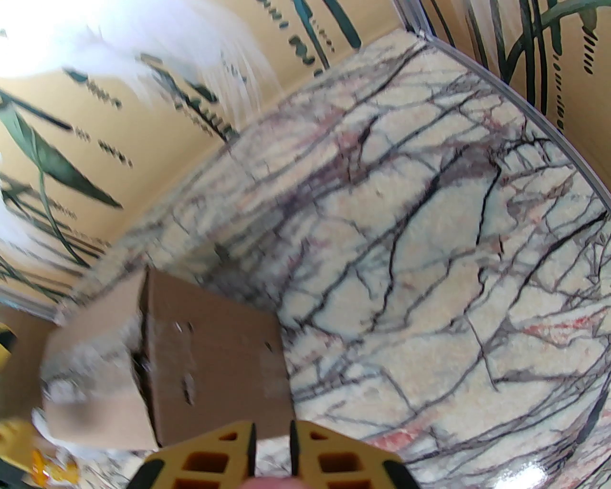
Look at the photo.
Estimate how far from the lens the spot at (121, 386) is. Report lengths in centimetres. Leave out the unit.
17.7
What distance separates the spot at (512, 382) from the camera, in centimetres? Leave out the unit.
18.1
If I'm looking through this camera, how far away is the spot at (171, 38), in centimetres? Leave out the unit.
38.0
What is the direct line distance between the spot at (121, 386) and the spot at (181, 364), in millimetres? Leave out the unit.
45
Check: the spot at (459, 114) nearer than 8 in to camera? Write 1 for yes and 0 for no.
0
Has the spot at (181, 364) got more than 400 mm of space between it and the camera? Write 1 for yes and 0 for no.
0
